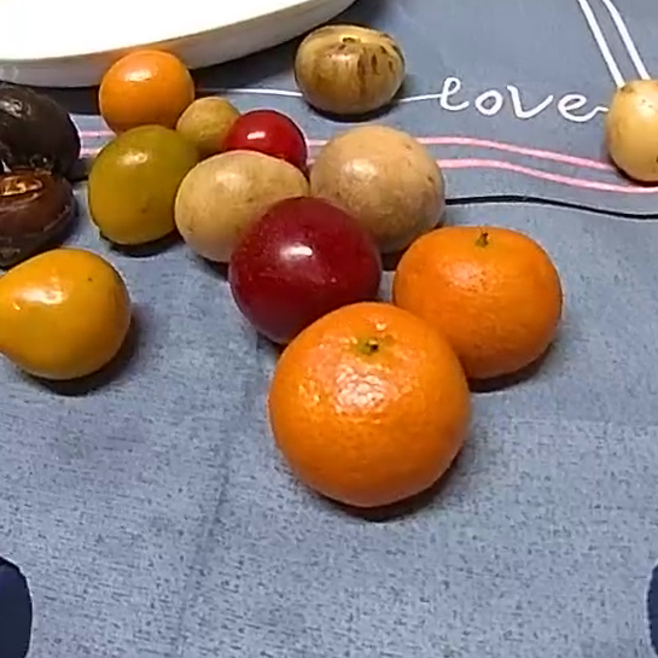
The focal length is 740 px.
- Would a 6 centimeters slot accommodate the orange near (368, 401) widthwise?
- yes
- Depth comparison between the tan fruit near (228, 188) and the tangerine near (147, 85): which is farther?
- the tangerine
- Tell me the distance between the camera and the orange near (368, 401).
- 15.3 centimeters
